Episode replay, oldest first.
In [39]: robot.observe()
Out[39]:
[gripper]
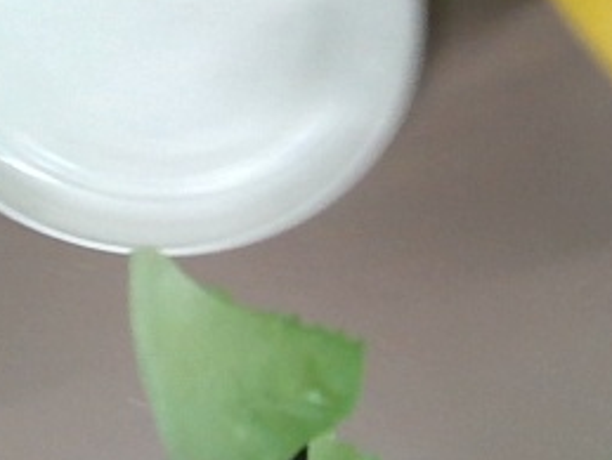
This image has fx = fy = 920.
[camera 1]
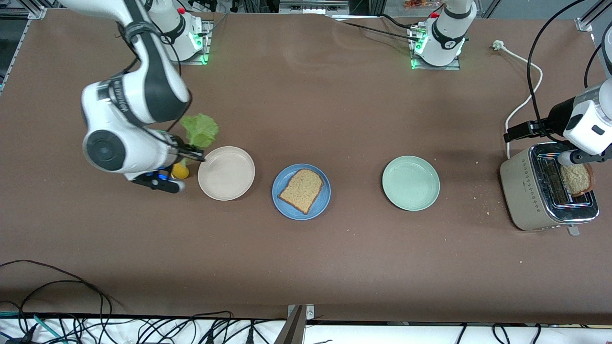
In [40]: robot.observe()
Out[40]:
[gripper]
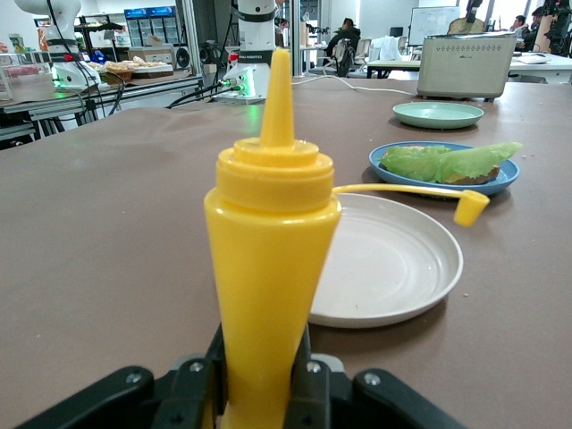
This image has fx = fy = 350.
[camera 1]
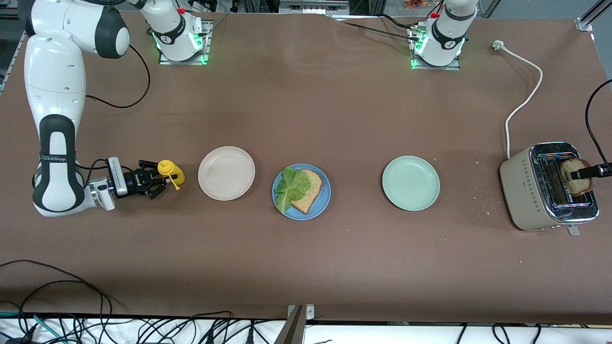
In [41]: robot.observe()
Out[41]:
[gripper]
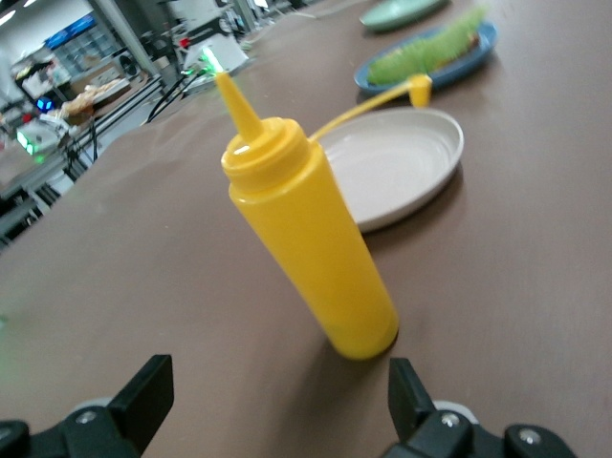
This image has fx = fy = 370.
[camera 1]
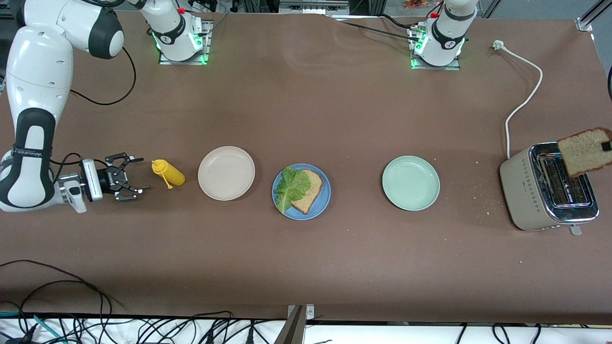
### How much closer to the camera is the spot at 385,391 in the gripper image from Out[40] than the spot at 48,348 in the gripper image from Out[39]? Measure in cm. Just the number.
34.3

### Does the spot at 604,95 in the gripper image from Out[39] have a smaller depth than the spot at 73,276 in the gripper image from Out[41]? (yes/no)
yes

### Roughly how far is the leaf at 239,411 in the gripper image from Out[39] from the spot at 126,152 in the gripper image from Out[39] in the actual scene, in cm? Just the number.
24.2

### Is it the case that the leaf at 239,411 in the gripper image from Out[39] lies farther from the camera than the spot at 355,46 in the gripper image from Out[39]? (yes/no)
no

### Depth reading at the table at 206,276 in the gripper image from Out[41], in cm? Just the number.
36.3

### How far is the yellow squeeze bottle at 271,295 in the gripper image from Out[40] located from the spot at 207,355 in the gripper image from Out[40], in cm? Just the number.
5.6

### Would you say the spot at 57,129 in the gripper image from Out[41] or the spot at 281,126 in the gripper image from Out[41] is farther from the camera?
spot at 57,129 in the gripper image from Out[41]

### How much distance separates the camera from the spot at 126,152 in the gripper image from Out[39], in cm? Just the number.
37.7

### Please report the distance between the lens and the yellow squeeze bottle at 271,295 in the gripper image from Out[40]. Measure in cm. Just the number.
9.2

